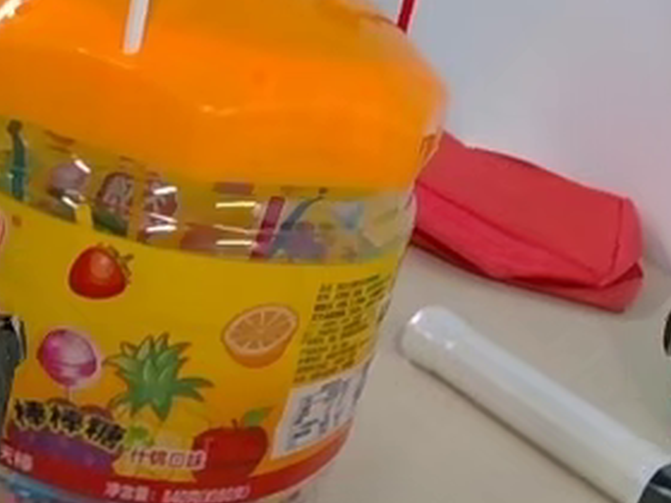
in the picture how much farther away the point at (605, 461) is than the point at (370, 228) 0.189 meters.
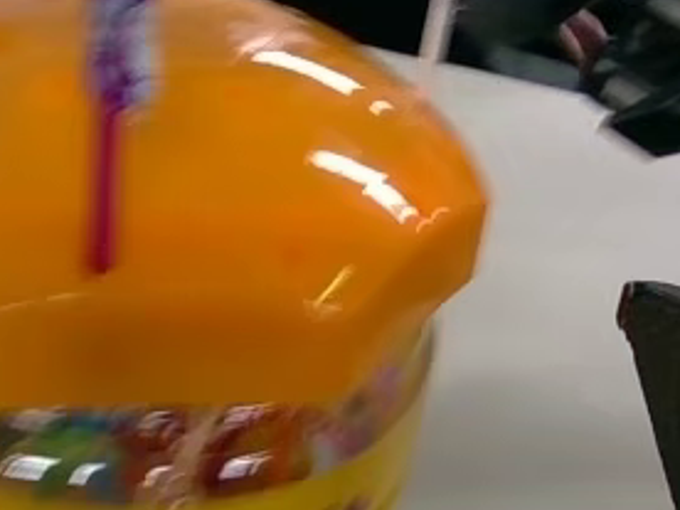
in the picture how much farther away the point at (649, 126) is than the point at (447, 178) 0.184 meters.
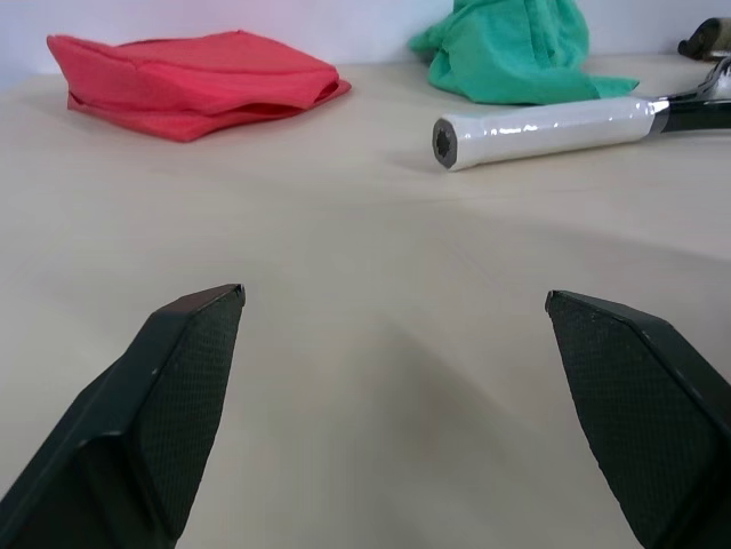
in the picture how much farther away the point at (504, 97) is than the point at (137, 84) 0.096 meters.
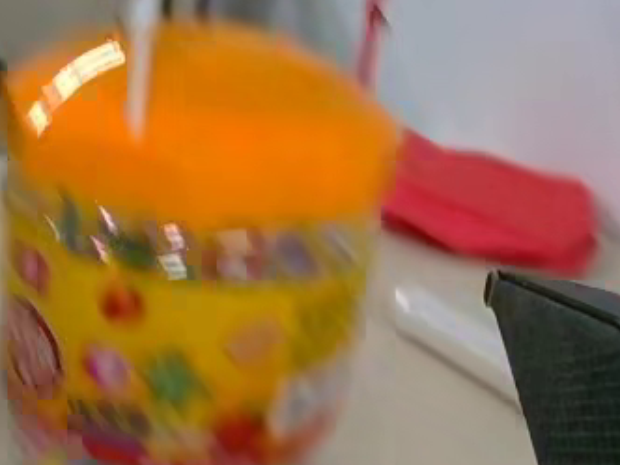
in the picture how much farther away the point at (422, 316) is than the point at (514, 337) 0.398 meters.
